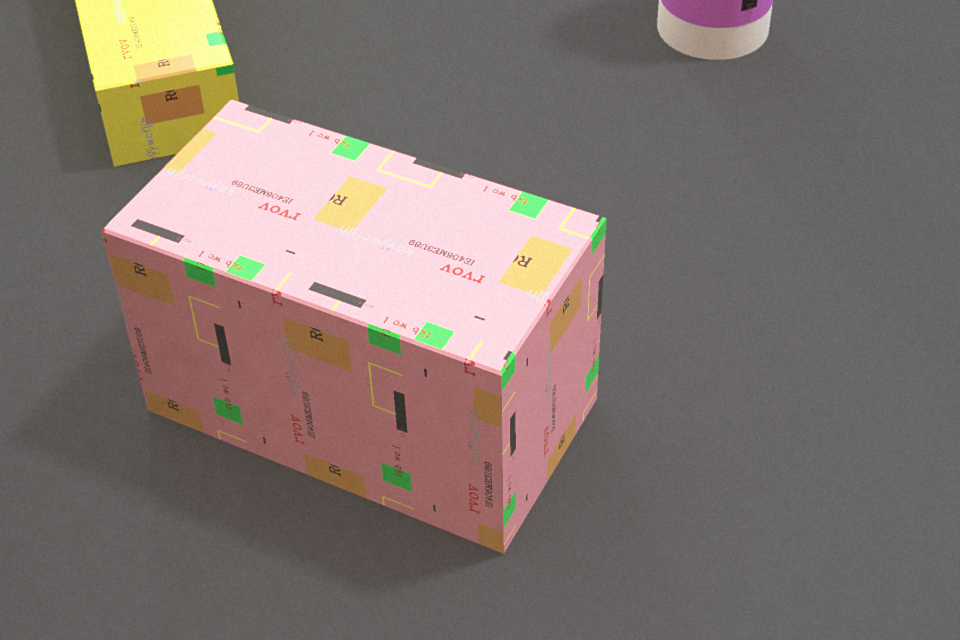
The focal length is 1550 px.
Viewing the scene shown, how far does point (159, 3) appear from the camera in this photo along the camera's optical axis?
580 mm

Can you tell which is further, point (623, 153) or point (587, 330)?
point (623, 153)

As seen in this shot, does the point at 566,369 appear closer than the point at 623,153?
Yes

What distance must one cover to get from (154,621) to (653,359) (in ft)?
0.578

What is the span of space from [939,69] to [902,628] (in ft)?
0.858

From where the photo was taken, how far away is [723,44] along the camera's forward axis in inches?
23.79

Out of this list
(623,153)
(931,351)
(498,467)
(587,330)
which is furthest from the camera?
(623,153)

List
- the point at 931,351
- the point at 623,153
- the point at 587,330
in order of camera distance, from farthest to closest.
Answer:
the point at 623,153 → the point at 931,351 → the point at 587,330

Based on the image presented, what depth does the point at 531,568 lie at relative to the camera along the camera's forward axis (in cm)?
44.2

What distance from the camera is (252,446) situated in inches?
18.52

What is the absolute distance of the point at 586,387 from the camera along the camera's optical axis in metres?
0.469

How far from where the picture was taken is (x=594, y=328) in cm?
45.6

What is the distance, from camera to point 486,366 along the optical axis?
1.285 ft

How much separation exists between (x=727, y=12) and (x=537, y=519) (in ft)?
0.781

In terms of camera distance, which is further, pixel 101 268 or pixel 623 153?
pixel 623 153

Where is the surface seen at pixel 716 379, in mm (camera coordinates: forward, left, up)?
(491, -75, -19)

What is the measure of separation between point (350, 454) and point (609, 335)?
0.104 meters

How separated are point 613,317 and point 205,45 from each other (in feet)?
0.595

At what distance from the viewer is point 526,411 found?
42.0 centimetres

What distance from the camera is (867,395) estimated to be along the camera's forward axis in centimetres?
48.5

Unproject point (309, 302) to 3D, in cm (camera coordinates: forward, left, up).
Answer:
(40.9, 4.5, 0.5)

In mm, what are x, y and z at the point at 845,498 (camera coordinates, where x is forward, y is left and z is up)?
(457, -108, -53)

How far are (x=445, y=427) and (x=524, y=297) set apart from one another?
0.042 metres
